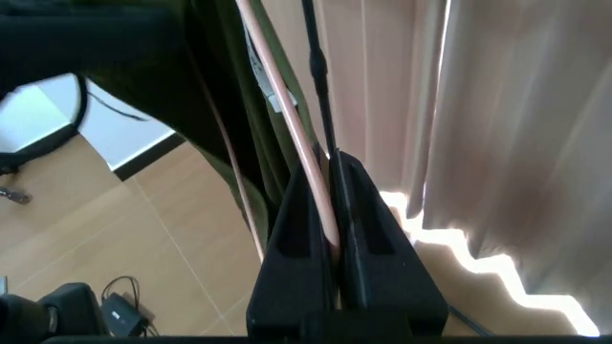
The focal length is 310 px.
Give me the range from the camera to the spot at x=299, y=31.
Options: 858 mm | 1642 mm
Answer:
858 mm
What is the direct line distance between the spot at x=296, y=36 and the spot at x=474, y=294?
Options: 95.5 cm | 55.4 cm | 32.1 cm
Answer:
95.5 cm
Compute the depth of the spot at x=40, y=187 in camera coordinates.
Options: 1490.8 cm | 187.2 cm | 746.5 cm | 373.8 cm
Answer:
187.2 cm
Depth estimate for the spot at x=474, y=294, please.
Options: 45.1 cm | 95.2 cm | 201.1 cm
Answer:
95.2 cm
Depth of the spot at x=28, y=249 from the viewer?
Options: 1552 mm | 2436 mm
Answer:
1552 mm
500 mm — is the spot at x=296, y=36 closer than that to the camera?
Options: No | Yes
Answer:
No
